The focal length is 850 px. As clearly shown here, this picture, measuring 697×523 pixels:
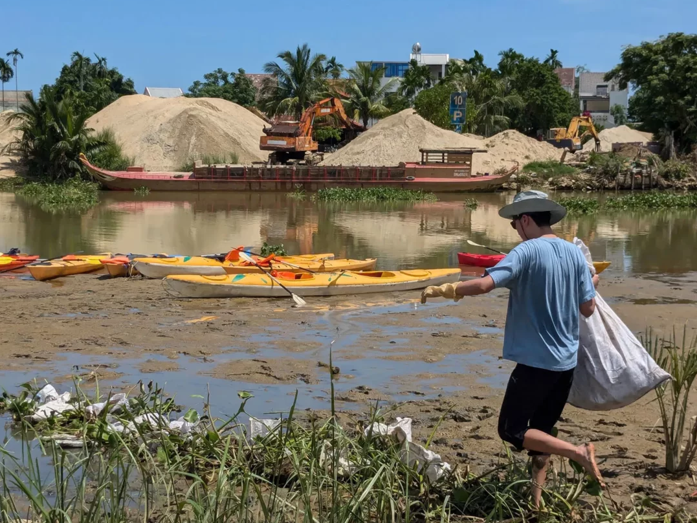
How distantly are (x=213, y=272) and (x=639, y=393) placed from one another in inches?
363

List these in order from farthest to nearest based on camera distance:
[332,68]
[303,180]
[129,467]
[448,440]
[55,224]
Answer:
[332,68]
[303,180]
[55,224]
[448,440]
[129,467]

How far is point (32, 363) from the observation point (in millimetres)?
7818

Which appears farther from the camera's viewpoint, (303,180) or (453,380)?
(303,180)

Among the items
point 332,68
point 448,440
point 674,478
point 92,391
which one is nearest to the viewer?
point 674,478

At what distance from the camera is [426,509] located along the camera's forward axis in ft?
13.5

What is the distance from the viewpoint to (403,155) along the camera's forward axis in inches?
1699

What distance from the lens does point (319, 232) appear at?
22.1 metres

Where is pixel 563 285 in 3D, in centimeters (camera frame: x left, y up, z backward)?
(-103, -12, -404)

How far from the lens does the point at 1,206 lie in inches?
1178

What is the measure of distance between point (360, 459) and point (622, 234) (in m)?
18.4

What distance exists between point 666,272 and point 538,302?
11.6 meters

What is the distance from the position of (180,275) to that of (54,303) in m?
1.65

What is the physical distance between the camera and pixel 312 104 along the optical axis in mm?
53271

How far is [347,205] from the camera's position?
3147cm

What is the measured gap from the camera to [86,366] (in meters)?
7.65

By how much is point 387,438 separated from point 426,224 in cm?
2031

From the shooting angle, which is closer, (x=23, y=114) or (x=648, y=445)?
(x=648, y=445)

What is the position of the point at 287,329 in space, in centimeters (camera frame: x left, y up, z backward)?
(70, -77, -967)

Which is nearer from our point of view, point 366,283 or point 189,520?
point 189,520

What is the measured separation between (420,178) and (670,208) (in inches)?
475

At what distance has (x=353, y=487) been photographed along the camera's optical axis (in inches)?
147

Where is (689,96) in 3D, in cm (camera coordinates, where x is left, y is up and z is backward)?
(-1835, 886, -4513)
